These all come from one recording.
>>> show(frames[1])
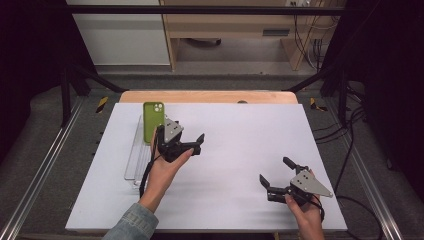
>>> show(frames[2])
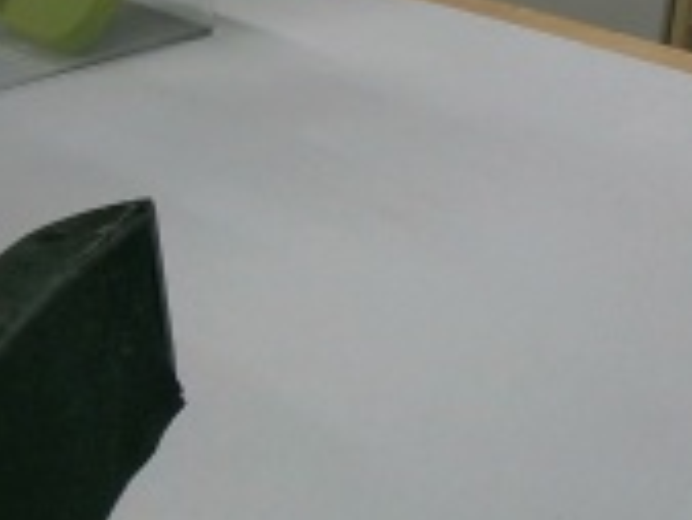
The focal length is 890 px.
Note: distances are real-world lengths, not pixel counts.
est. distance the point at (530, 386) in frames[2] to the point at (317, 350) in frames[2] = 2.4 inches
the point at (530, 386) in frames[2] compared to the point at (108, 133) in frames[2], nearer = the point at (530, 386) in frames[2]
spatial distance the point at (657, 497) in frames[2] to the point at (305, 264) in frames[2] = 5.3 inches
